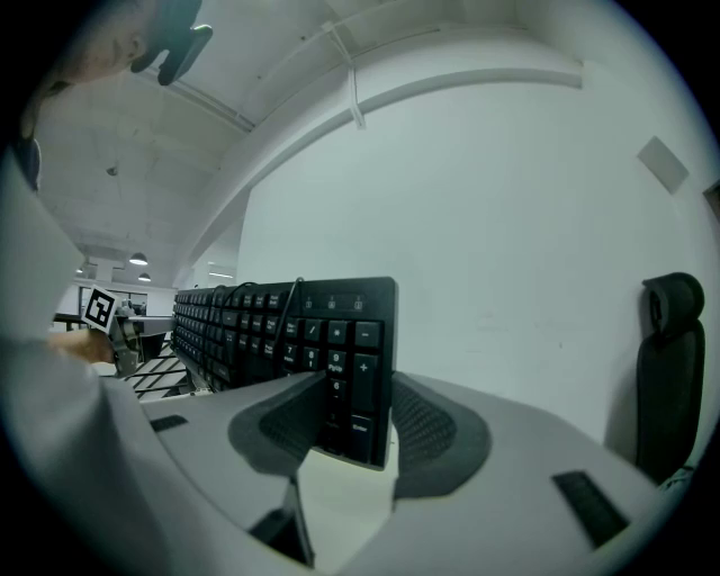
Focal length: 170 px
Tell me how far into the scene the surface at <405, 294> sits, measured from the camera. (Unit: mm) 475 millimetres.
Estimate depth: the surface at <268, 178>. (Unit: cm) 100.2 centimetres.
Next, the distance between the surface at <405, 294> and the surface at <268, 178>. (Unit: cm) 125.0 centimetres.
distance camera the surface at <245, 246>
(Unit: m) 0.996 metres.
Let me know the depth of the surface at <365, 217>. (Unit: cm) 56.9 centimetres.
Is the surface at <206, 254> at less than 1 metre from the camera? No.
